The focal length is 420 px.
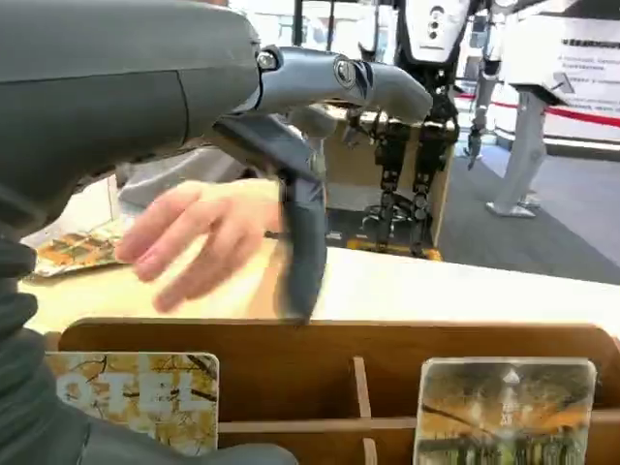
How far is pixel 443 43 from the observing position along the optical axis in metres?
1.647

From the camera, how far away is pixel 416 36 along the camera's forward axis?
1.639 meters

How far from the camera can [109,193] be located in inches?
20.15

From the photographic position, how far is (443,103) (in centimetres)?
187.0

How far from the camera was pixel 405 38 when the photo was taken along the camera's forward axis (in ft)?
5.472

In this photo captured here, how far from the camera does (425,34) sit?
64.41 inches
